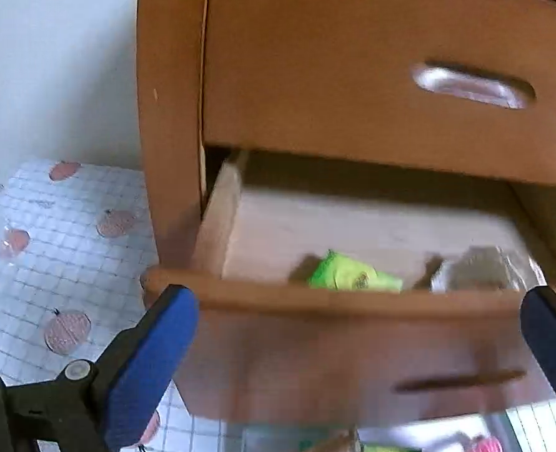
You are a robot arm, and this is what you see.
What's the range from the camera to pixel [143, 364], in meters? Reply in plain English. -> Pixel [143, 364] sits 0.085 meters from the camera.
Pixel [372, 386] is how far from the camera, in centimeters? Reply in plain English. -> From the viewpoint of this photo, pixel [372, 386] is 22.4 centimeters away.
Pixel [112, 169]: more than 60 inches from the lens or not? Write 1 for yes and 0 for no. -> 0
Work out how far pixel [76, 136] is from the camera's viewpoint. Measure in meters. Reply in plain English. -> Pixel [76, 136] is at a depth of 0.701 meters.
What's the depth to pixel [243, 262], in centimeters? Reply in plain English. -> In this image, the depth of pixel [243, 262] is roughly 33.0 centimeters.
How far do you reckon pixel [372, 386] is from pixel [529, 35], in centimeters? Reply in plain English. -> From pixel [372, 386] to pixel [529, 35] it is 26.0 centimeters.
